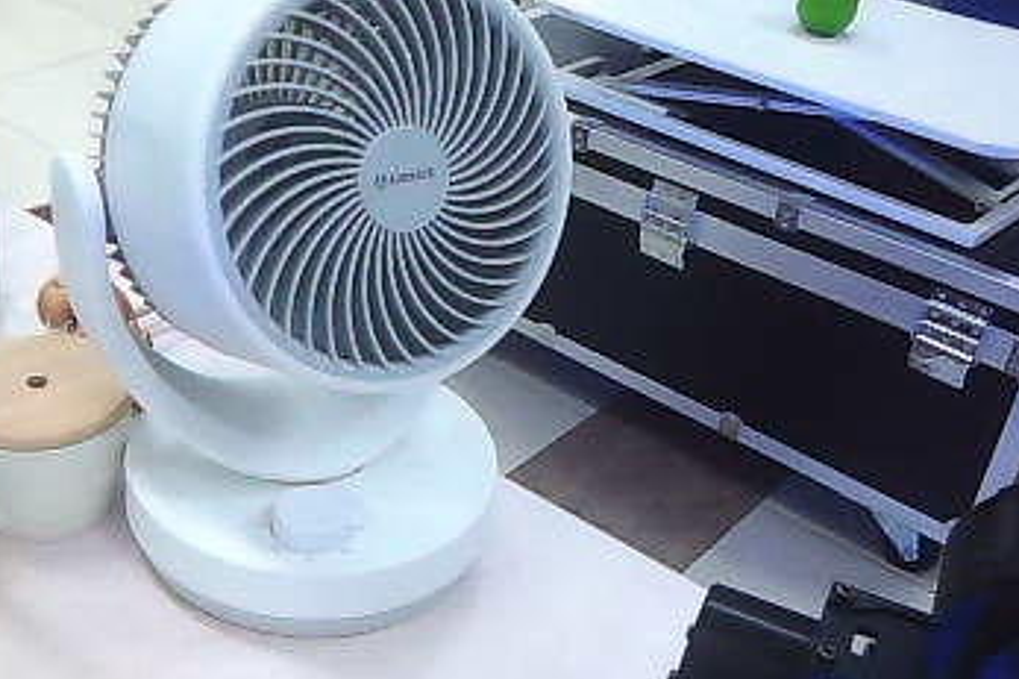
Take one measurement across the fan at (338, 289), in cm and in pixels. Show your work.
Actual span ≈ 22.2 cm
Edges: (71, 289), (532, 289)
Span in the image = 532 − 71 = 461 px
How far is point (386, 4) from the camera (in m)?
0.561
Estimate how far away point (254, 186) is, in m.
0.558
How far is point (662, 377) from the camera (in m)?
2.004
